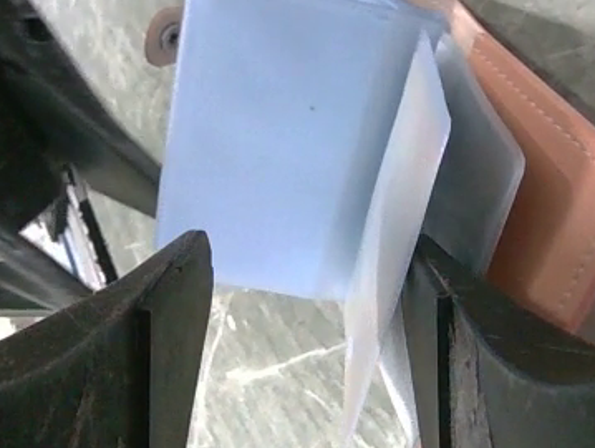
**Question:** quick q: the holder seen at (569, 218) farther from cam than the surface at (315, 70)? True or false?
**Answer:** False.

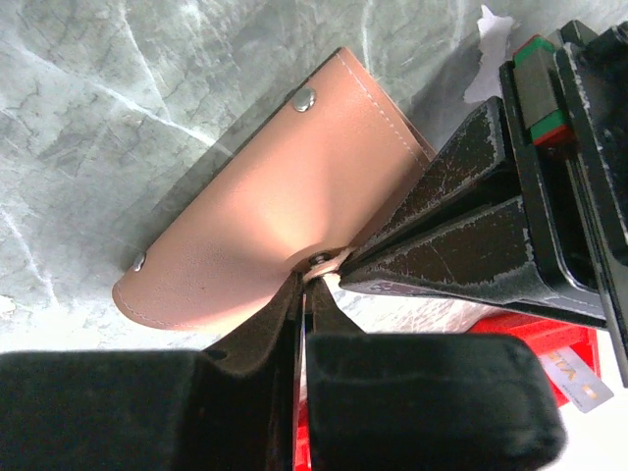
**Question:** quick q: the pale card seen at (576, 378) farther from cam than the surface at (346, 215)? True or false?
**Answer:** True.

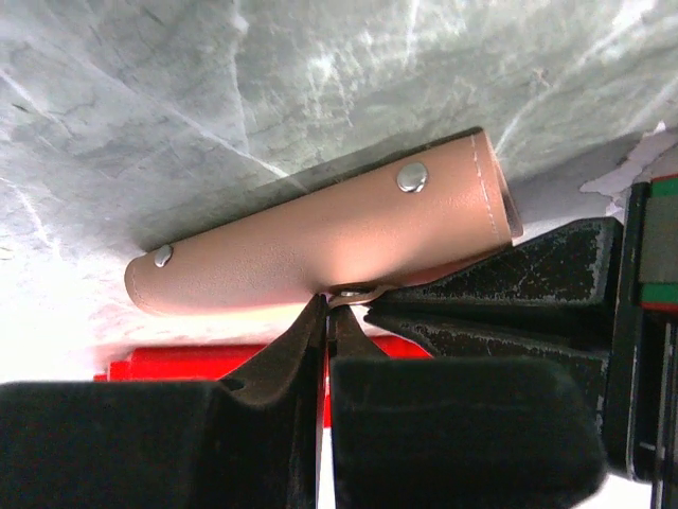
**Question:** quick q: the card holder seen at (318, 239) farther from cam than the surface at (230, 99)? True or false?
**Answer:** True.

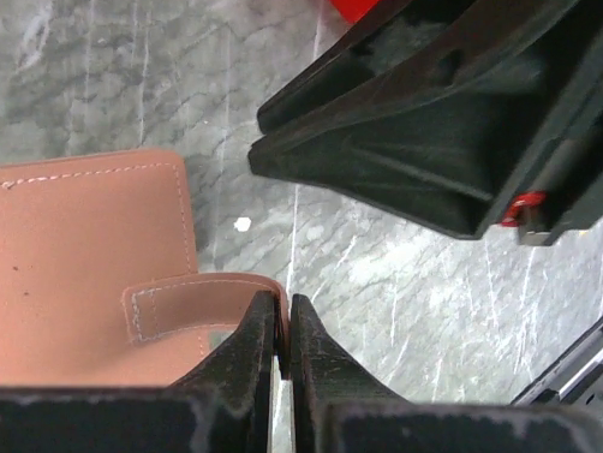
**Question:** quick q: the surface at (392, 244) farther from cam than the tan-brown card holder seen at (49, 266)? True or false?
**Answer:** True.

